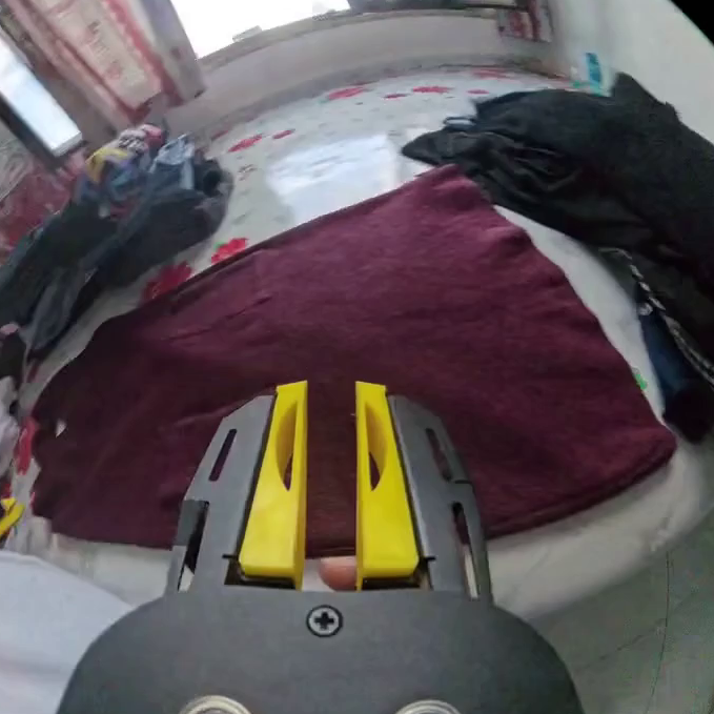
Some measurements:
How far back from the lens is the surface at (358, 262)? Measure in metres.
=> 0.459 m
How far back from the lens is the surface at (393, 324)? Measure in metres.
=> 0.383 m
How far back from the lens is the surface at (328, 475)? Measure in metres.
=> 0.293 m
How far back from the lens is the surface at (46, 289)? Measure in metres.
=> 0.551 m
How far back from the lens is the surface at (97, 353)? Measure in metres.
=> 0.501 m
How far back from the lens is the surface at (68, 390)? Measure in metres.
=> 0.469 m
